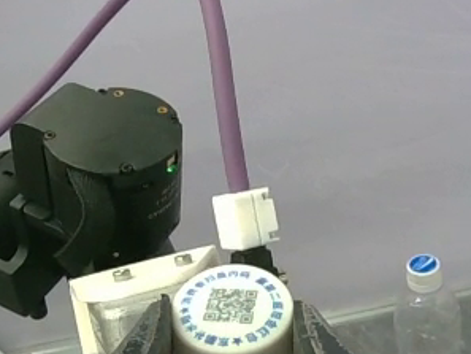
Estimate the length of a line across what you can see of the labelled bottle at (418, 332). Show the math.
True size ≈ 6.1 cm
Edges: (396, 329), (460, 338)
Size in pixels = √((460 - 396)² + (338 - 329)²) = 65 px
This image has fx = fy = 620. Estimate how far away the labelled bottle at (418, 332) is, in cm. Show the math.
Distance = focal length · true size / size in pixels = 620 · 6.1 / 65 = 58.2 cm
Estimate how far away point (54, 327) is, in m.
0.884
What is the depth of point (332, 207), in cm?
78.7
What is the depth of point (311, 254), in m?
0.834
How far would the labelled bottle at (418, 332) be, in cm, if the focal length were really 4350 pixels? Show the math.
Distance = focal length · true size / size in pixels = 4350 · 6.1 / 65 = 408.2 cm
